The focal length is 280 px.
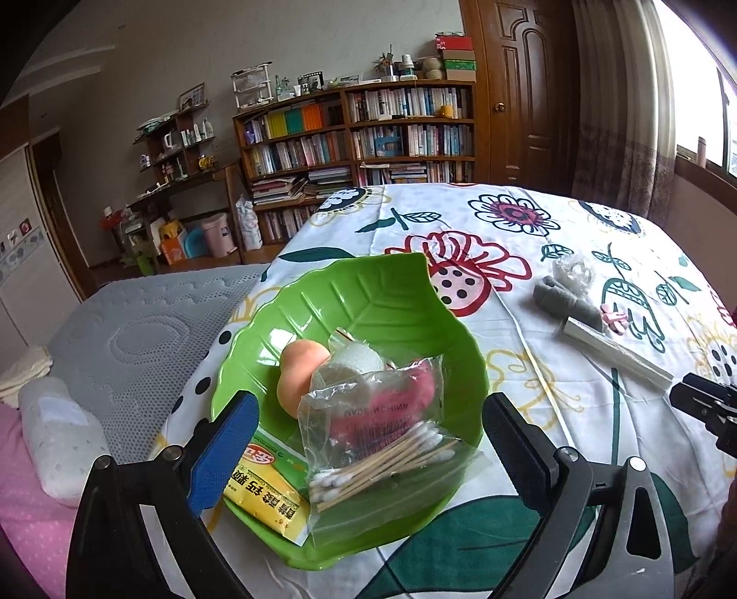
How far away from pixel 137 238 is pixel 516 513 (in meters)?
3.253

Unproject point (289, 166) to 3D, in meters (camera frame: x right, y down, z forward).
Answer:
(-0.565, -1.035, 1.767)

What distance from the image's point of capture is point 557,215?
0.390 metres

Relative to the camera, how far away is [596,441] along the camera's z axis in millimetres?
140

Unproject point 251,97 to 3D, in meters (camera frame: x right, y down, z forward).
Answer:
(-0.824, -1.497, 1.433)

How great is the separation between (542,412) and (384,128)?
1.844m

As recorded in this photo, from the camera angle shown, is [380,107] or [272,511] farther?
[380,107]

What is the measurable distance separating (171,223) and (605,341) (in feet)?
9.690

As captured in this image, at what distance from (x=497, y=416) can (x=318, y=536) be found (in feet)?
0.336

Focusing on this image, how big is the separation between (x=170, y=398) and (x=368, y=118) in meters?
1.791

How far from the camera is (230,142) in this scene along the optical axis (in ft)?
5.783

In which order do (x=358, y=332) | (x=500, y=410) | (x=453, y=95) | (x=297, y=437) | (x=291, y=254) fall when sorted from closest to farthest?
(x=500, y=410) → (x=297, y=437) → (x=358, y=332) → (x=291, y=254) → (x=453, y=95)

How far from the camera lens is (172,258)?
2.180 m

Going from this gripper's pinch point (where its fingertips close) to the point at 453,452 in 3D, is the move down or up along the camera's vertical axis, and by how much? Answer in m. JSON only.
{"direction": "down", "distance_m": 0.036}

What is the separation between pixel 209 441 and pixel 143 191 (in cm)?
321.1

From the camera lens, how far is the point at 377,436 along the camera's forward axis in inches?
5.88

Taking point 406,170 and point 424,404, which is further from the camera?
point 406,170

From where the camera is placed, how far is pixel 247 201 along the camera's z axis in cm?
187.3

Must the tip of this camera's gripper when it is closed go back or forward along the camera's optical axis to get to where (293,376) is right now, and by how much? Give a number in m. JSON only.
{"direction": "forward", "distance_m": 0.045}

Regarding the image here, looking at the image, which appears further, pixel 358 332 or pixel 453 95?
pixel 453 95

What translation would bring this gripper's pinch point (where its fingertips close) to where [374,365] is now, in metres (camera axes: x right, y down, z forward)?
(0.003, -0.002, 0.043)

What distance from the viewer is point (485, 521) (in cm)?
12.2

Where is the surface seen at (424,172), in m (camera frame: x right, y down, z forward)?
(0.360, -0.907, 1.663)

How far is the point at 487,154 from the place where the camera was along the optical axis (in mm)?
1579

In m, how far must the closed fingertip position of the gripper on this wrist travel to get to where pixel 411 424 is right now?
0.043

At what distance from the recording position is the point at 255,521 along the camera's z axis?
104 mm

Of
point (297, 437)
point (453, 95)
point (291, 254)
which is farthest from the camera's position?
point (453, 95)
